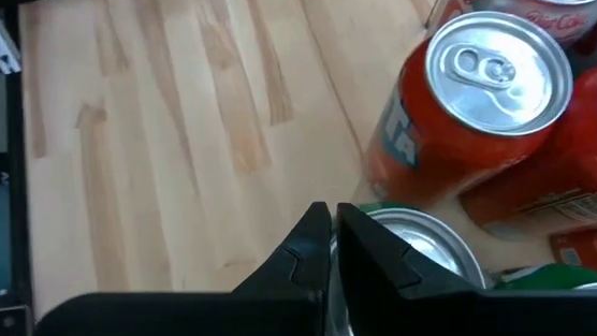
> Guess how far the silver pull-tab lid seen at x=499, y=77 is from the lens.
132mm
> Does a 30mm opening suffice to grasp the silver pull-tab lid seen at x=499, y=77 across its width?
nope
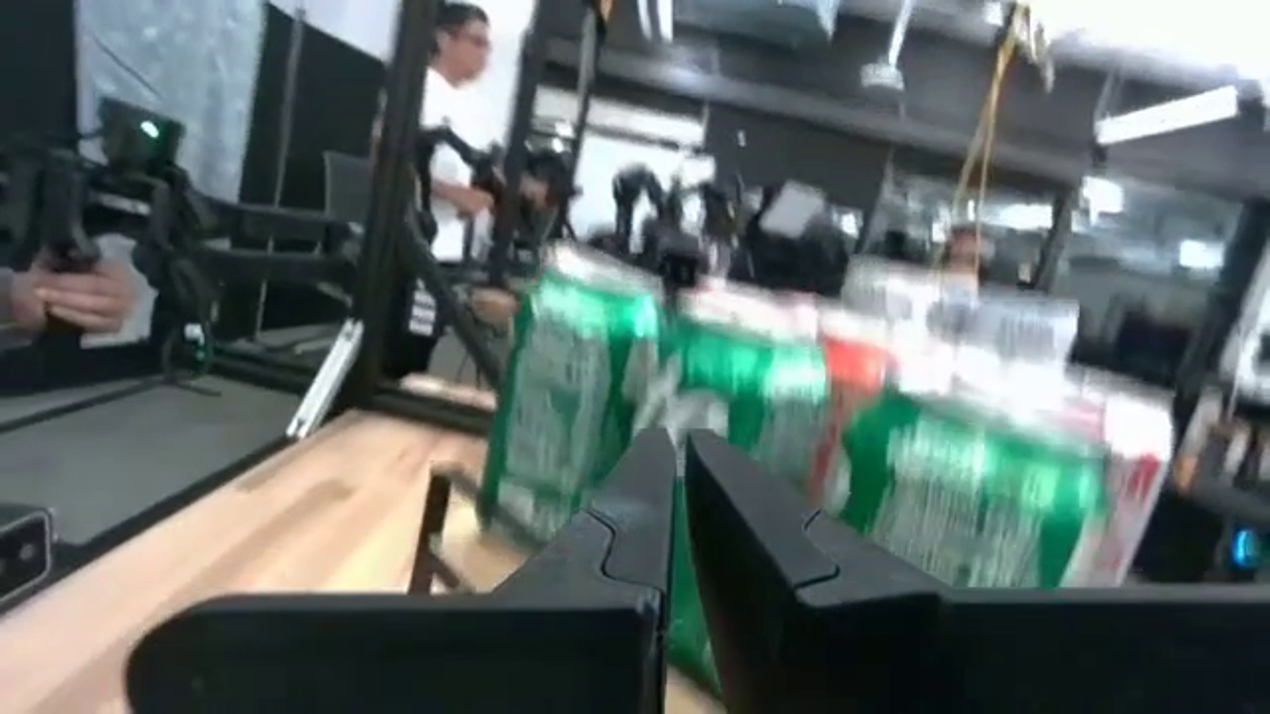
> Guess how far the green soda can seen at x=588, y=316 is from the lens.
255mm
> Does a 100mm opening suffice to grasp the green soda can seen at x=588, y=316 across its width?
yep
